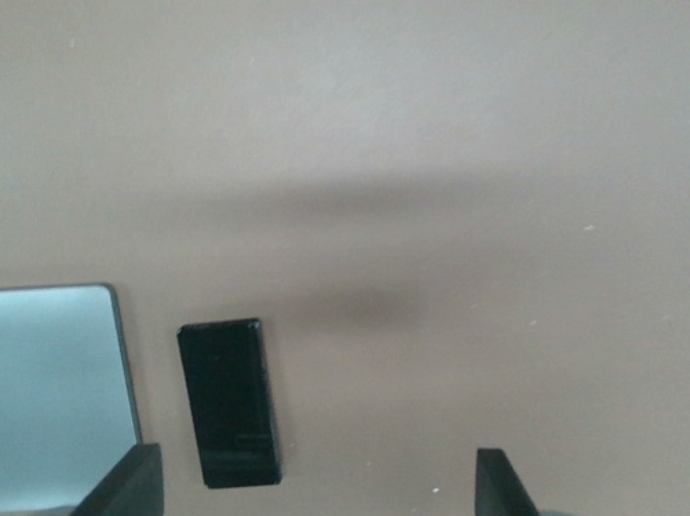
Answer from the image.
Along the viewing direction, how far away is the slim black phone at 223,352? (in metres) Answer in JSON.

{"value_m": 0.461}

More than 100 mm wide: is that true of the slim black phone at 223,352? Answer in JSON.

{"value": false}

